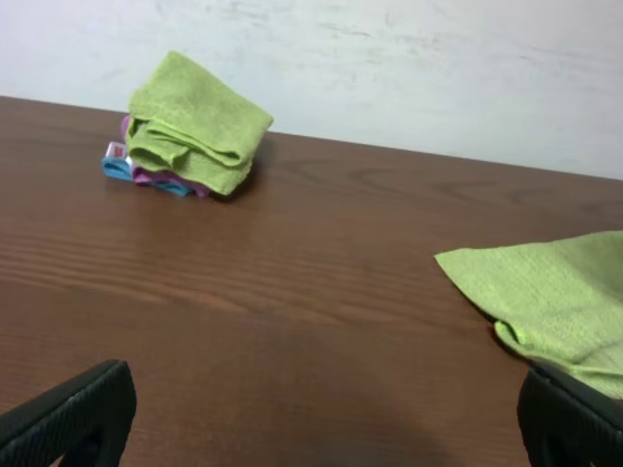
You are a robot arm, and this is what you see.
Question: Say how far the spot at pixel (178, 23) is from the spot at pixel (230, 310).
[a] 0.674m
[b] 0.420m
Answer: [b]

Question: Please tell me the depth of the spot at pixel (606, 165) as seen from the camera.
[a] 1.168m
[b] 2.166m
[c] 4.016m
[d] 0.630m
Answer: [d]

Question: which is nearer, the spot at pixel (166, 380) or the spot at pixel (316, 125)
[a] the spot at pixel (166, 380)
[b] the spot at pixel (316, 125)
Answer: [a]

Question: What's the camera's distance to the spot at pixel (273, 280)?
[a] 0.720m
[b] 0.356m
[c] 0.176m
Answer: [b]

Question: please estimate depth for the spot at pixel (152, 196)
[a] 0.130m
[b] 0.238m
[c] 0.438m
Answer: [c]

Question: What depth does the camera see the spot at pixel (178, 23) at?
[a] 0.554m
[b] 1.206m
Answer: [a]

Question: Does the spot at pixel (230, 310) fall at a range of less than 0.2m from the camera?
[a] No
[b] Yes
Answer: [a]

